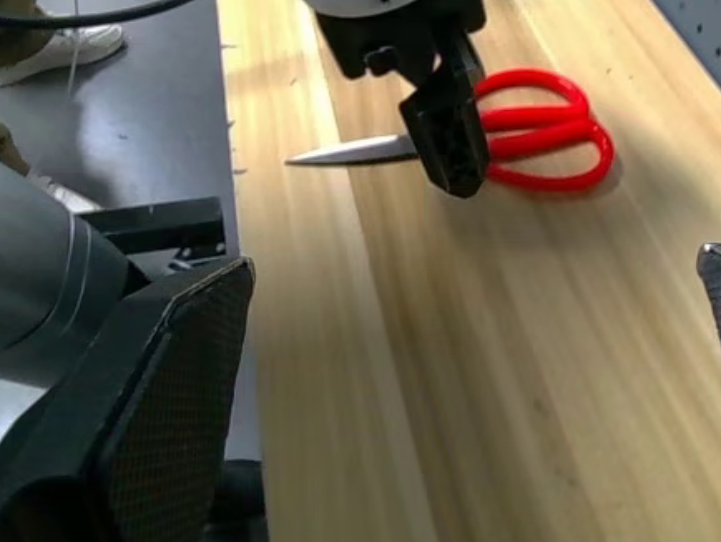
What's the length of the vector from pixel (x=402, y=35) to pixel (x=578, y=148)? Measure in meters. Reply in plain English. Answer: The direct distance between pixel (x=402, y=35) and pixel (x=578, y=148) works out to 0.142 metres.
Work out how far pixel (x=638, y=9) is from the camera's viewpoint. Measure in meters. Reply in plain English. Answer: The depth of pixel (x=638, y=9) is 0.409 metres.
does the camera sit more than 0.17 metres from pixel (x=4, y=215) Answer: yes
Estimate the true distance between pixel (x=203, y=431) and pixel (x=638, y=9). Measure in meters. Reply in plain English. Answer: The direct distance between pixel (x=203, y=431) and pixel (x=638, y=9) works out to 0.430 metres.
